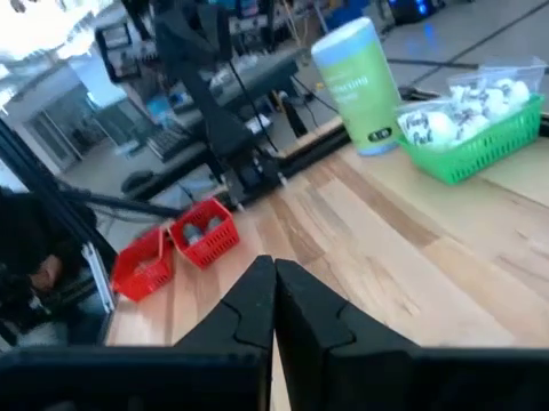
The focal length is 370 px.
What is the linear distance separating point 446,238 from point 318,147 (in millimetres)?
398

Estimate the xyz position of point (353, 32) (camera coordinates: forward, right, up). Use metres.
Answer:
(0.588, 0.121, 0.268)

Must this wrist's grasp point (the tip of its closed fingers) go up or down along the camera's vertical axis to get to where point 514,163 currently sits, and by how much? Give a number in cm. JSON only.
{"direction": "up", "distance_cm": 7.2}

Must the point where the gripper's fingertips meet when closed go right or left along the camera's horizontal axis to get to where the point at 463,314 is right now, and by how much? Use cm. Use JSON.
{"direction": "right", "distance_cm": 17.8}

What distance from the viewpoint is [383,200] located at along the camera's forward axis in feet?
1.881

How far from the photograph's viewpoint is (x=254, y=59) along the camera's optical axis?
1.355m

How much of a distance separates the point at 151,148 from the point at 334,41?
0.988m

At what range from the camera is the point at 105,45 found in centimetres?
34.6

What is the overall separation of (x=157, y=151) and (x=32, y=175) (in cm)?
64.3

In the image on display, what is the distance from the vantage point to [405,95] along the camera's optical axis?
0.799 metres

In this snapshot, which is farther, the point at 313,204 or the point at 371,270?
the point at 313,204

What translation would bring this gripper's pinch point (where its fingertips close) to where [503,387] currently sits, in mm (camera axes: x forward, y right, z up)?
(-72, 23, 1)

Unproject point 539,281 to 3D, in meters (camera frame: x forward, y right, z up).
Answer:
(0.361, 0.240, -0.070)

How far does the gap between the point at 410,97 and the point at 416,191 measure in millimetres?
315

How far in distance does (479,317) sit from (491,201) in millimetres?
171

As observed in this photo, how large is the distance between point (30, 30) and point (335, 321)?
4911mm

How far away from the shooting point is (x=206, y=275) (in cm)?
63.7

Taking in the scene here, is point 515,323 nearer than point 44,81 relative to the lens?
Yes

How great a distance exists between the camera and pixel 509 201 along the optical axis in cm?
45.6

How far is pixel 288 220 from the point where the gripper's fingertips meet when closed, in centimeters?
54.5

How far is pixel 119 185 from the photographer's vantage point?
1180 mm

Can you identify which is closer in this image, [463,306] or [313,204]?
[463,306]

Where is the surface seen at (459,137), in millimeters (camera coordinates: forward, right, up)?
(518, 244, 91)

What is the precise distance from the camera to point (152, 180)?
3.606 ft

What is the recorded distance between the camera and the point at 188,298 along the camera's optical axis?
0.604 m

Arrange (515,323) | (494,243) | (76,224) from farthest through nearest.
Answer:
(76,224)
(494,243)
(515,323)

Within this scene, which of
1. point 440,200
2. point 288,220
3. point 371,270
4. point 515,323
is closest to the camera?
point 515,323
